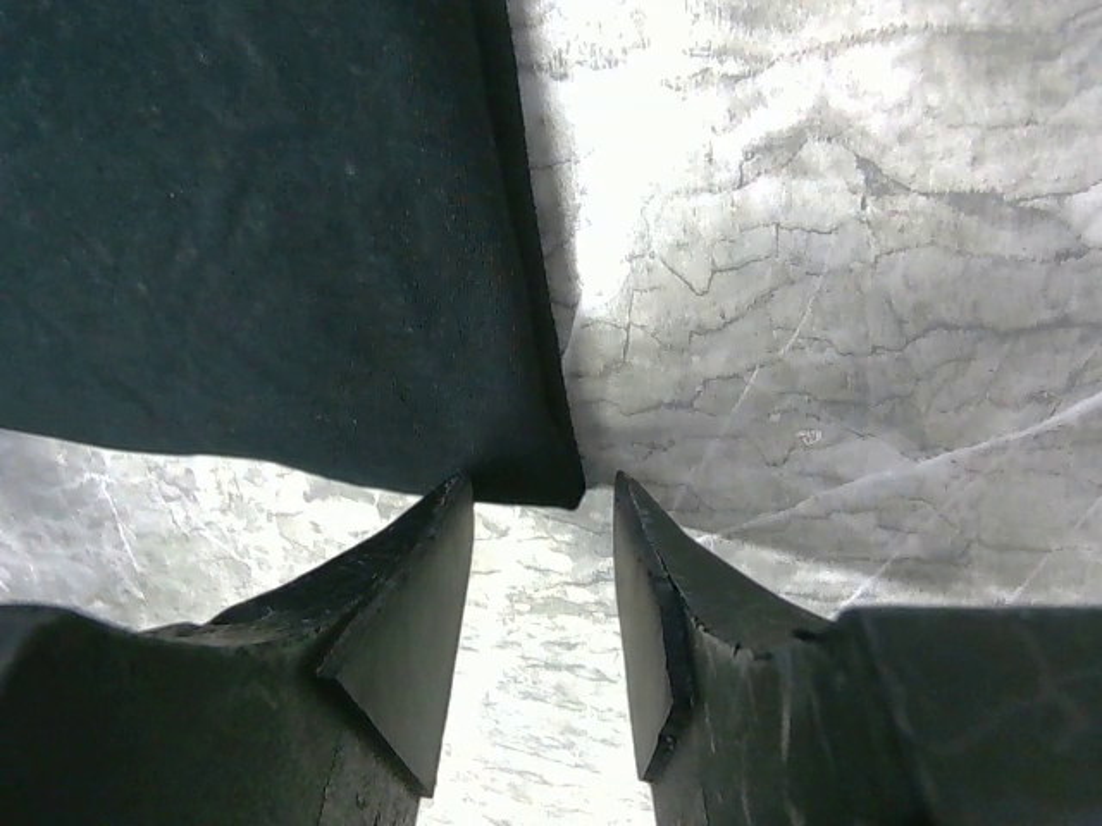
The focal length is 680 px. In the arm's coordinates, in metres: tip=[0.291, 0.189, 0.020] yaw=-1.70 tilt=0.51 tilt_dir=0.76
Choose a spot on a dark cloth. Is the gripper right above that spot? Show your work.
Dark cloth: at (269, 236)
Going straight down, the gripper lands at: (550, 480)
Error right in the image: about -0.059 m
Error up in the image: about 0.051 m
Image right, in the arm's axes = (cos(yaw), sin(yaw)) = (cos(-1.70), sin(-1.70)) = (-0.129, -0.992)
Image up, in the arm's axes = (-sin(yaw), cos(yaw)) = (0.992, -0.129)
Move = error right * image right + error up * image up = -0.059 * (-0.129, -0.992) + 0.051 * (0.992, -0.129) = (0.058, 0.052) m
Target = tip + move = (0.291, 0.189) + (0.058, 0.052) = (0.349, 0.241) m
Distance to move = sqrt(0.058^2 + 0.052^2) = 0.078 m
Lined up (within 0.02 m)? 0.078 >= 0.02, so no
